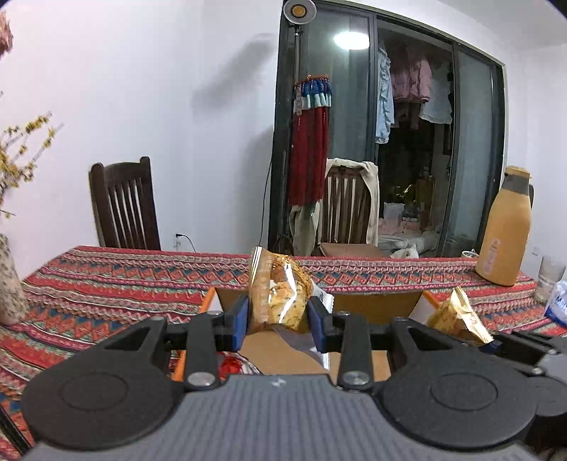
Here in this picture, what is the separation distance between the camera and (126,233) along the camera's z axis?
2.875 ft

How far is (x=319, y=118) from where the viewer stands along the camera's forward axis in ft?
4.507

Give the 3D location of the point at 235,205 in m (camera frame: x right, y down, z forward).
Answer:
(-0.324, -0.229, 1.903)

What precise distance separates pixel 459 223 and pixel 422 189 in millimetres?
1426

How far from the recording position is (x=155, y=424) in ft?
0.129

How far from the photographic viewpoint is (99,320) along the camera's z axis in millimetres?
346

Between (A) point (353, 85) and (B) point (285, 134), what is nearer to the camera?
(B) point (285, 134)

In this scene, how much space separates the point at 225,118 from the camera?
1710 millimetres

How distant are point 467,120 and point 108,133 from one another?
8.934ft

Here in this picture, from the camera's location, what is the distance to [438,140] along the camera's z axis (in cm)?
324.2

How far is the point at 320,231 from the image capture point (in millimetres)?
1652

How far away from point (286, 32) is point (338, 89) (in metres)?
0.627

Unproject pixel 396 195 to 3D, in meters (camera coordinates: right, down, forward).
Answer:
(1.710, -0.599, 3.610)

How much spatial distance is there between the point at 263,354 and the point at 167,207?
1.276 metres

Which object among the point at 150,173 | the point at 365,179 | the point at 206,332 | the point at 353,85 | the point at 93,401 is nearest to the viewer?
the point at 93,401

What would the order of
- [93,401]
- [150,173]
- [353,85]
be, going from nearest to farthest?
[93,401]
[150,173]
[353,85]

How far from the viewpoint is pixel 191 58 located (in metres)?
1.422

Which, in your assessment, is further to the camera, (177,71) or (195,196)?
(195,196)

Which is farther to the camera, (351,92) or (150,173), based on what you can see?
(351,92)

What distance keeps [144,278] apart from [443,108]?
3175 mm

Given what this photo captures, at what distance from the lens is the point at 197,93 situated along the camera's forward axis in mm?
1616

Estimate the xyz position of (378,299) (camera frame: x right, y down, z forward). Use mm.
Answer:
(147, 93, 371)

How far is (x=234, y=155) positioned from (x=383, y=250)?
1.868m
